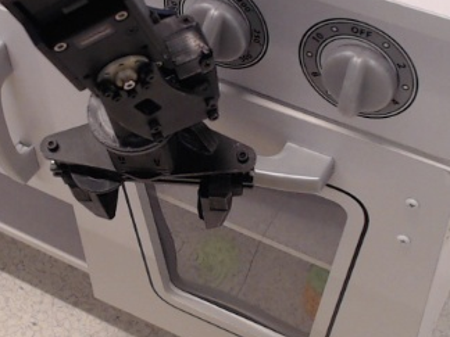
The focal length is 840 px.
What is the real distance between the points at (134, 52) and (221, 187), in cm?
13.6
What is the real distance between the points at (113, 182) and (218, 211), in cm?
6.6
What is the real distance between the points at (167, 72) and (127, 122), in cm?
2.6
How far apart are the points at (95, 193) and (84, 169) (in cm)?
1.4
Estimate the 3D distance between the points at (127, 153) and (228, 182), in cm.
7.0
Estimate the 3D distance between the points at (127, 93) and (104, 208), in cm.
15.1
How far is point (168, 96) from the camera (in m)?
0.317
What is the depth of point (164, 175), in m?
0.396
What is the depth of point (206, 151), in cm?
39.9
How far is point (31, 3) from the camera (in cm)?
25.4
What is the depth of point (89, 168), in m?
0.416
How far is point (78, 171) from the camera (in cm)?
41.5
